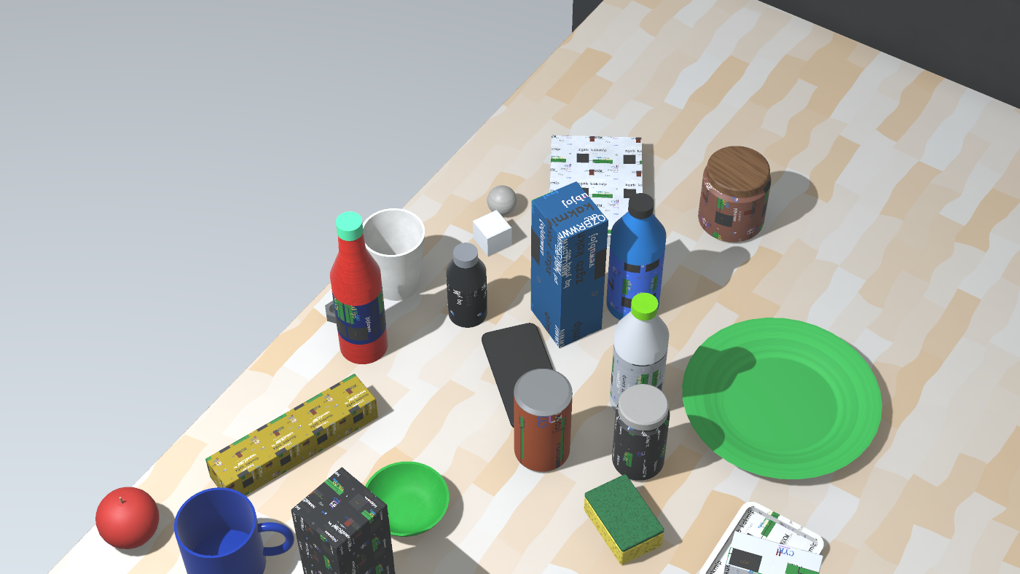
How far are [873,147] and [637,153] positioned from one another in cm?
33.2

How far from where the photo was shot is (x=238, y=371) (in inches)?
119.01

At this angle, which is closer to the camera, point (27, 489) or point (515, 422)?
point (515, 422)

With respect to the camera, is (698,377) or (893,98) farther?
(893,98)

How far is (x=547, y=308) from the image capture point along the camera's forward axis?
6.547ft

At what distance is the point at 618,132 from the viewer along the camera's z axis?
88.79 inches

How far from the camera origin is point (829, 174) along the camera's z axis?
7.225 ft

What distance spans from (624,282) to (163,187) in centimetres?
159.7

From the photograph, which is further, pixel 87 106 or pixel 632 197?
pixel 87 106

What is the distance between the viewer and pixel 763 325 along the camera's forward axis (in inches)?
79.27

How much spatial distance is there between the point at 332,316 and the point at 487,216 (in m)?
0.24

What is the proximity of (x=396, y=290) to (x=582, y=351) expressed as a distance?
0.810 ft

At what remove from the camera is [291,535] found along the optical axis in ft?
5.84

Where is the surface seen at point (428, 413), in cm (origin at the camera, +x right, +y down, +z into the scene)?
(-9.9, 15.2, 195.3)

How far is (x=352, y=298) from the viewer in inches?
74.84

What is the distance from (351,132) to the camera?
3.42m

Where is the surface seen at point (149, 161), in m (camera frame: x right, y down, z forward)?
(-0.749, -0.261, 3.369)
